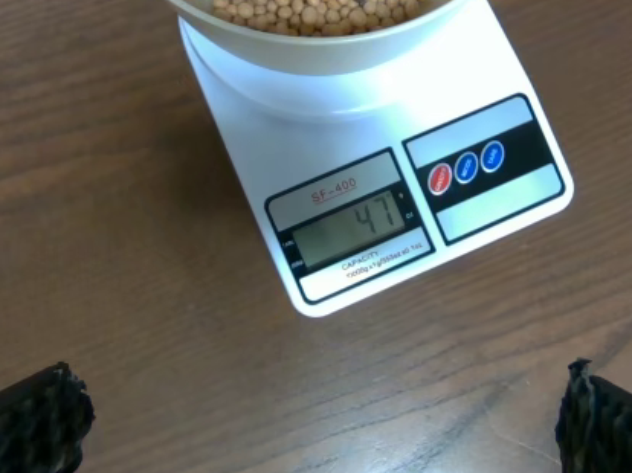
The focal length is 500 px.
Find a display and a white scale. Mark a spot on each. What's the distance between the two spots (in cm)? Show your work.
Display: pixel (362, 222), depth ≈ 24.1 cm
White scale: pixel (400, 160), depth ≈ 24.3 cm
Offset across the image ≈ 3.5 cm
Depth offset = 24.3 − 24.1 = 0.2 cm
Straight-line distance = √(offset across the image² + depth offset²) = √(3.5² + 0.2²) = 3.5 cm
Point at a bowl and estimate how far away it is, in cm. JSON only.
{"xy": [328, 52], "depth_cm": 17.1}
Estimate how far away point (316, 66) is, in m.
0.187
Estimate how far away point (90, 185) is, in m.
0.259
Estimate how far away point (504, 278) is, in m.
0.256
